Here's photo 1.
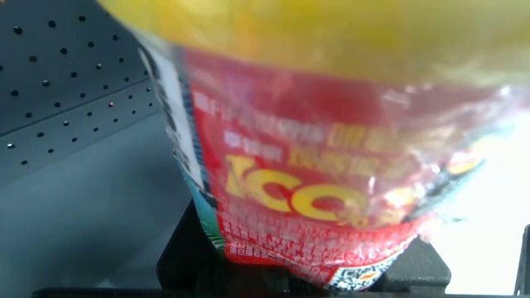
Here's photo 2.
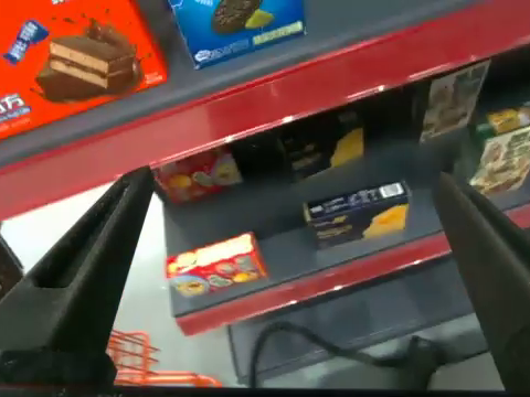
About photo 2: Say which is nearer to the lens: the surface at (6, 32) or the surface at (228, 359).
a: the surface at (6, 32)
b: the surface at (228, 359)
a
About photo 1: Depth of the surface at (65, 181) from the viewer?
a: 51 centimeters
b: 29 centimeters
b
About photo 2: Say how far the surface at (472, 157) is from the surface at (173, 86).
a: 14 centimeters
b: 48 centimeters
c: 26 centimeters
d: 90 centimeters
b
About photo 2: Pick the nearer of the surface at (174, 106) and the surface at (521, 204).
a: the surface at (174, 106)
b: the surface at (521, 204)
a
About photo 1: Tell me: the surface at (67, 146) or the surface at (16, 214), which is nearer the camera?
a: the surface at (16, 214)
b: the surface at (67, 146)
a
